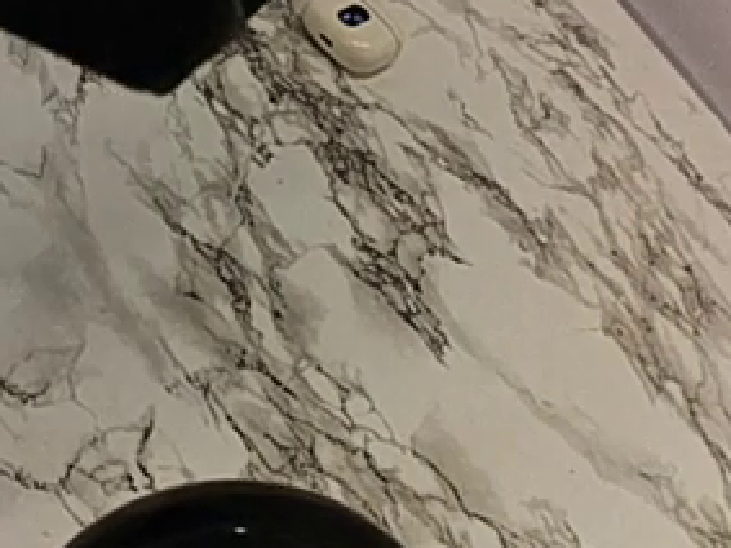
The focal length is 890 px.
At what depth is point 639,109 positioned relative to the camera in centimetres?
55.5

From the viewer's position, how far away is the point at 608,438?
0.409m

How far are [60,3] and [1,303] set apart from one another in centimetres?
26.3

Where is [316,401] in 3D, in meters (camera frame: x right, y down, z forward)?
(-0.019, 0.052, 0.358)

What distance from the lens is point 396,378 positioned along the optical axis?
37.9 cm

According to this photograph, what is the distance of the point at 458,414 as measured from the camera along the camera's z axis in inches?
15.06

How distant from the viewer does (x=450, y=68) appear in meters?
0.498

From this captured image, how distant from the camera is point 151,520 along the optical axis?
0.087 metres

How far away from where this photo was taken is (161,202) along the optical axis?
0.375 metres

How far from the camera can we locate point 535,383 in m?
0.408

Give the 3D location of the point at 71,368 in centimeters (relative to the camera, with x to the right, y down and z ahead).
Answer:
(-11.0, 3.7, 32.2)

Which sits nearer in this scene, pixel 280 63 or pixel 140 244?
pixel 140 244

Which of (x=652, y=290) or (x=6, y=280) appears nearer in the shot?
(x=6, y=280)

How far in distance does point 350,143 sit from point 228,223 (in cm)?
8.5

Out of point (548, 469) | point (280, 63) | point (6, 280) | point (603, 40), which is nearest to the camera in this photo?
point (6, 280)

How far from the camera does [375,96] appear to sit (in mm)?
461

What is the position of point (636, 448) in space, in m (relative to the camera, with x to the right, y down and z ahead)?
(0.132, 0.085, 0.413)

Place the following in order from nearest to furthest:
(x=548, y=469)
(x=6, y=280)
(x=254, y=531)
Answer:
1. (x=254, y=531)
2. (x=6, y=280)
3. (x=548, y=469)

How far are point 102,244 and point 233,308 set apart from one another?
6.1 centimetres

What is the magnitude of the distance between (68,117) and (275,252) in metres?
0.111

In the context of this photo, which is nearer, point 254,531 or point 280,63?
point 254,531

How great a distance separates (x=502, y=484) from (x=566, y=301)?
0.362 ft

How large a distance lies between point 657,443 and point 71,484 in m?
0.275
